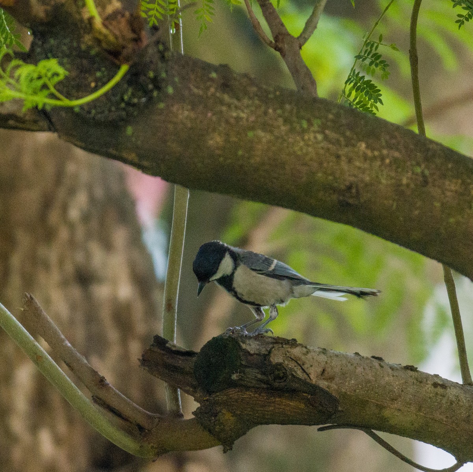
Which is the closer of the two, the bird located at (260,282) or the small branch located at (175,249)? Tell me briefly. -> The small branch is nearer.
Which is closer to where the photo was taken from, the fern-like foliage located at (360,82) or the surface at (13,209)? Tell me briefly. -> The fern-like foliage located at (360,82) sits closer.
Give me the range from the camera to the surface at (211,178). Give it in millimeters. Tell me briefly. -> Depth: 431 mm.
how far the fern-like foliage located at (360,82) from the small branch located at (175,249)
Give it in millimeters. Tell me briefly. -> approx 159 mm
